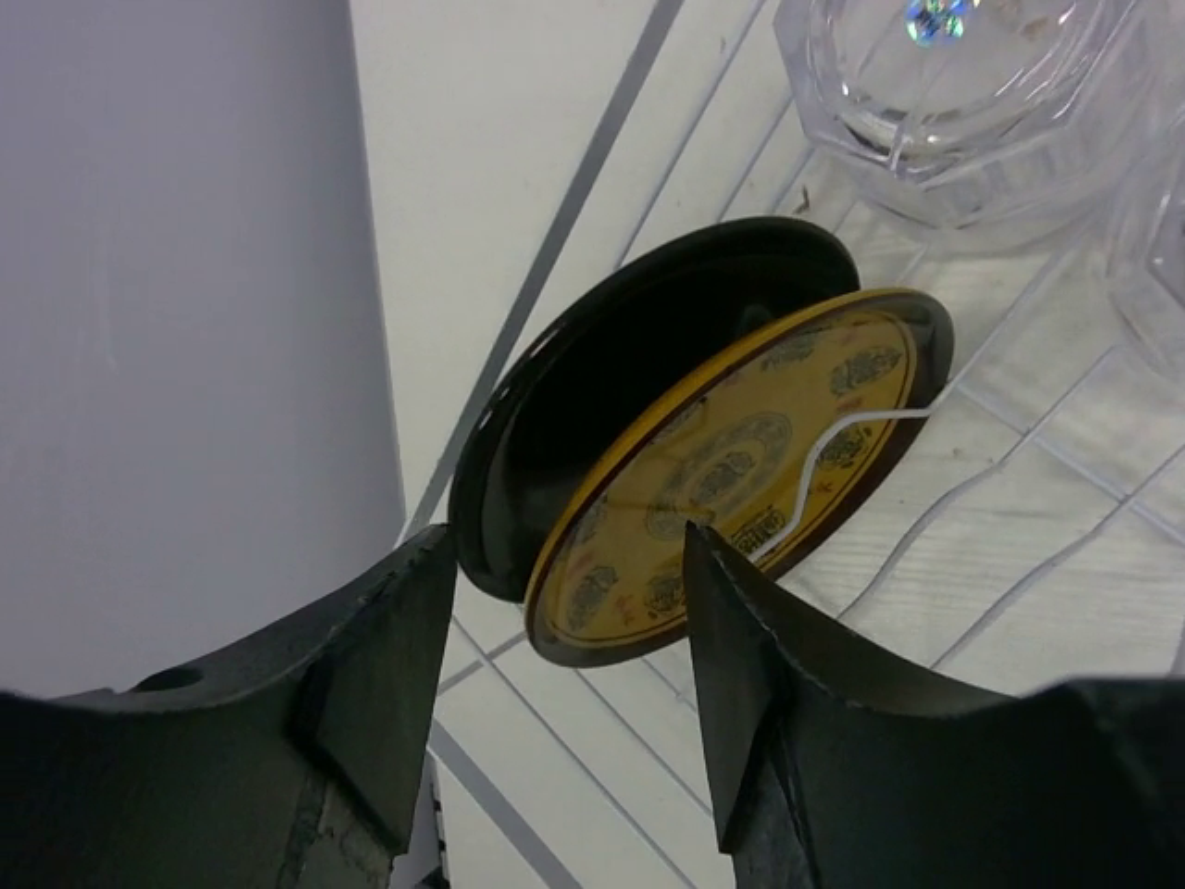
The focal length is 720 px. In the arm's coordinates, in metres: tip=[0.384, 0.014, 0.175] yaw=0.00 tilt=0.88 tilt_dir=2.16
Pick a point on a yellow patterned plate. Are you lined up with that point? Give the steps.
Yellow patterned plate: at (713, 454)
Where the gripper would land if it went straight down: (741, 492)
Error right in the picture ≈ 0.000 m
Error up in the picture ≈ 0.015 m
Picture right, in the arm's axes = (cos(yaw), sin(yaw)) = (cos(0.00), sin(0.00)) = (1.000, 0.000)
Picture up, in the arm's axes = (-sin(yaw), cos(yaw)) = (0.000, 1.000)
Move = error right × picture right + error up × picture up = 0.000 × (1.000, 0.000) + 0.015 × (0.000, 1.000) = (0.000, 0.015) m
Goal = tip + move = (0.384, 0.014) + (0.000, 0.015) = (0.384, 0.029) m
Distance to move = √(0.000² + 0.015²) = 0.015 m
Lined up (within 0.02 m)? 0.015 < 0.02, so yes
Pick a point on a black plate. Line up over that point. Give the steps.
Black plate: at (686, 300)
Where the gripper would land if it went straight down: (741, 492)
Error right in the picture ≈ 0.005 m, ignoring height (the point only appears left of the landing spot because of the viewpoint)
Error up in the picture ≈ 0.056 m
Picture right, in the arm's axes = (cos(yaw), sin(yaw)) = (cos(0.00), sin(0.00)) = (1.000, 0.000)
Picture up, in the arm's axes = (-sin(yaw), cos(yaw)) = (0.000, 1.000)
Move = error right × picture right + error up × picture up = 0.005 × (1.000, 0.000) + 0.056 × (0.000, 1.000) = (0.005, 0.056) m
Goal = tip + move = (0.384, 0.014) + (0.005, 0.056) = (0.389, 0.070) m
Distance to move = √(0.005² + 0.056²) = 0.056 m
Lined up before moving (within 0.02 m)? 0.056 ≥ 0.02, so no
